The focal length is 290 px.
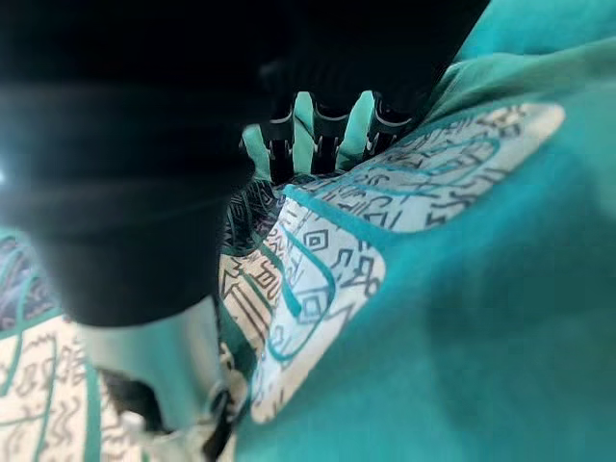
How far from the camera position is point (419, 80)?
0.247ft

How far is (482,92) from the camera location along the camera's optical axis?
89 mm

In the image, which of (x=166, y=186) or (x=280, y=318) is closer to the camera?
(x=166, y=186)

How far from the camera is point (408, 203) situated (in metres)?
0.07

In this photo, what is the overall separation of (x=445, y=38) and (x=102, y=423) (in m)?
0.14

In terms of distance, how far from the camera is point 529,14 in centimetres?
10.0

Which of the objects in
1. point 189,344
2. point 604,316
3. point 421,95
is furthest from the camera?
point 421,95

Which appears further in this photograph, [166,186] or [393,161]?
[393,161]

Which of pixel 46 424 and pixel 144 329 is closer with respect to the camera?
pixel 144 329

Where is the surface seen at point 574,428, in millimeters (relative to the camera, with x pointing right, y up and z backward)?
(34, -23, -35)

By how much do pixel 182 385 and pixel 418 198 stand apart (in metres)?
0.07

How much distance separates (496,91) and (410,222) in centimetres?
5.8

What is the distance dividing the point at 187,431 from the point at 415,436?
4.7 cm

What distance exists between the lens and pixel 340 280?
0.07m

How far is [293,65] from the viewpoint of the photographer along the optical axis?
61mm

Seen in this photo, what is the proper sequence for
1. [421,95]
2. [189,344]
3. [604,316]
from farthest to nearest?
[421,95] → [189,344] → [604,316]

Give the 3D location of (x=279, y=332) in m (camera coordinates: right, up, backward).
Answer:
(-0.005, -0.022, -0.072)

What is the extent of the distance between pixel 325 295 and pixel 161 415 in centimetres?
4.3

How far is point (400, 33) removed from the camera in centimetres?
6.2

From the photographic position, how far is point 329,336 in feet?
0.20

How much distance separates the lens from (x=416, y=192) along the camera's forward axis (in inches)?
2.76

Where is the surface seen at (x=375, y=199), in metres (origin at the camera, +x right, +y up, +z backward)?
(0.020, 0.011, -0.078)
